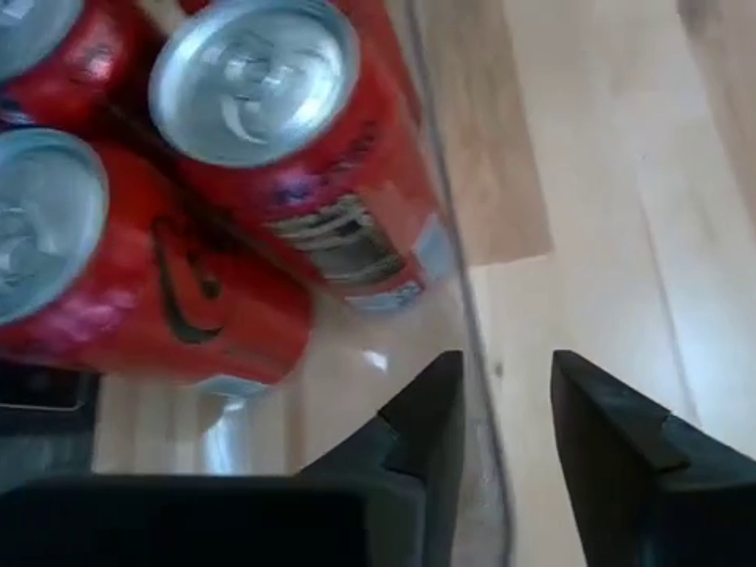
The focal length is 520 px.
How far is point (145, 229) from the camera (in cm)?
13.7
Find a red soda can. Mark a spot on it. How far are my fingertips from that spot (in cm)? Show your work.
Where the fingertips would meet: pixel (507, 372), depth ≈ 10.9 cm
Red soda can: pixel (281, 117), depth ≈ 12.4 cm
Ahead = object depth - fingertip depth = 12.4 - 10.9 = 1.5 cm
Right of the fingertips ≈ -5.3 cm
Down from the fingertips ≈ -5.9 cm
Straight-line distance = √(ahead² + right² + down²) = √(1.5² + (-5.3)² + (-5.9)²) = 8.1 cm
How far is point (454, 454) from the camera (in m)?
0.086
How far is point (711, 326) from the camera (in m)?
0.214
